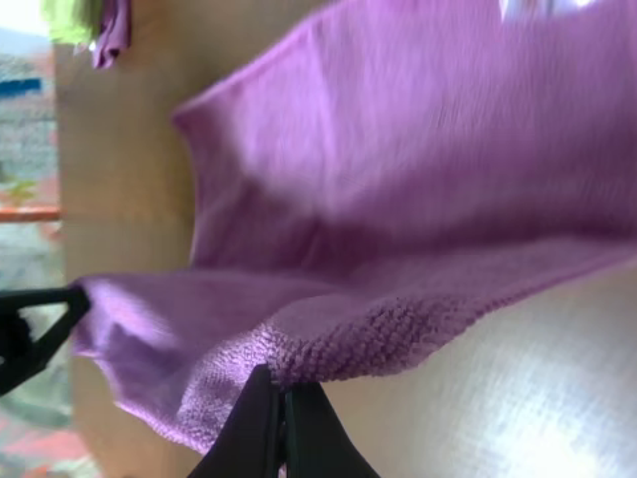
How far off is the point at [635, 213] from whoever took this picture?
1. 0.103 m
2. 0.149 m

2. 0.149 m

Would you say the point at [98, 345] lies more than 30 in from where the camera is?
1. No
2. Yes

1. No

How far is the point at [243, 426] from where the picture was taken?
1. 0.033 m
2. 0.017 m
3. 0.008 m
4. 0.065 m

4. 0.065 m

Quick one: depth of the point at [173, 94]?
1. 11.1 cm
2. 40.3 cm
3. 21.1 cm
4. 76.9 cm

2. 40.3 cm

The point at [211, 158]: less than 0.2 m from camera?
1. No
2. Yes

1. No

